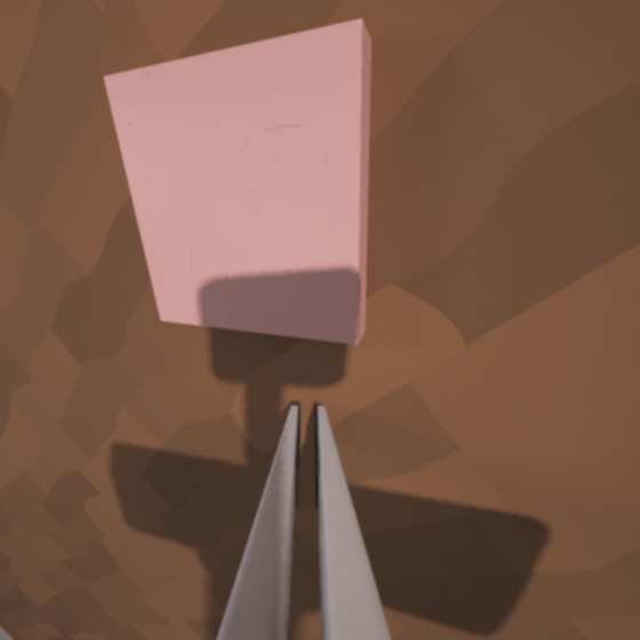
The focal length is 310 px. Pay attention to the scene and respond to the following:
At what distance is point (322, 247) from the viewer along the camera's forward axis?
0.078 m

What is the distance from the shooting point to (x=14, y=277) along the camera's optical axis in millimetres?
144

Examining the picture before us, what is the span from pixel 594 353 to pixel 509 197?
0.142ft

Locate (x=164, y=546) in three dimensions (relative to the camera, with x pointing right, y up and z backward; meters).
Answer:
(-0.095, -0.139, -0.190)

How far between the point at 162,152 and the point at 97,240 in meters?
0.055

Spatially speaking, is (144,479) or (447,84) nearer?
(447,84)

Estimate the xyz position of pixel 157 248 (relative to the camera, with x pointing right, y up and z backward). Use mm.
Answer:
(-51, 22, -97)

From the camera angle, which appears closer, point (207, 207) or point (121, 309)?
point (207, 207)

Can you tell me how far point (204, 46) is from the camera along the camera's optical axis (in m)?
0.080

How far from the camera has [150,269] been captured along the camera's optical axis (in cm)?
10.1

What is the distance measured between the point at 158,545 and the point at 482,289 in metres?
0.233

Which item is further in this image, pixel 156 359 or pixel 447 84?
pixel 156 359

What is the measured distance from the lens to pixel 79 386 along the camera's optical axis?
15.8 cm

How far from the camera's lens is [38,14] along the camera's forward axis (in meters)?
0.093

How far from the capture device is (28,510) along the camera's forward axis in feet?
0.816

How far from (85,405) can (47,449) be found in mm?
71

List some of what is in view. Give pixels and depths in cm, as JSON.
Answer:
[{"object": "tile", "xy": [255, 182], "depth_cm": 7.8}]

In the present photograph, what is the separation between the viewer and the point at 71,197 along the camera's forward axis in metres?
0.114
